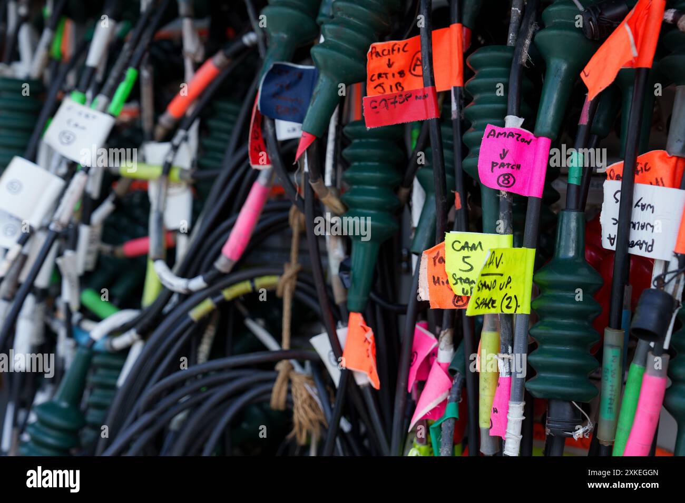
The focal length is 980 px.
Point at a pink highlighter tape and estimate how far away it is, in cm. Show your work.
Pixel: (648, 409)
Opposite edges: (636, 455), (662, 355)
Span in the image = sqrt((662 - 636)**2 + (455 - 355)**2) = 103 px
Physical span ~ 6.6 cm
Distance = focal length * physical span / span in the image = 980 * 6.6 / 103 = 62.8 cm
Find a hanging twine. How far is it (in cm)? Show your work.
Pixel: (285, 368)
Opposite edges: (291, 208), (301, 444)
Span in the image = sqrt((301 - 291)**2 + (444 - 208)**2) = 236 px
Physical span ~ 20.2 cm
Distance = focal length * physical span / span in the image = 980 * 20.2 / 236 = 83.9 cm
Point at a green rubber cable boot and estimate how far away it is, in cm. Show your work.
Pixel: (370, 200)
Opposite edges: (361, 312), (376, 129)
Span in the image = sqrt((376 - 361)**2 + (312 - 129)**2) = 184 px
Physical span ~ 14.4 cm
Distance = focal length * physical span / span in the image = 980 * 14.4 / 184 = 76.7 cm
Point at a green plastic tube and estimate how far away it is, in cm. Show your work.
Pixel: (630, 398)
Opposite edges: (617, 455), (643, 341)
Span in the image = sqrt((643 - 617)**2 + (455 - 341)**2) = 117 px
Physical span ~ 7.6 cm
Distance = focal length * physical span / span in the image = 980 * 7.6 / 117 = 63.7 cm
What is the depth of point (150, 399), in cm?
86.1
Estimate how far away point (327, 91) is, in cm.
73.5
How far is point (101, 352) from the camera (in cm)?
96.2
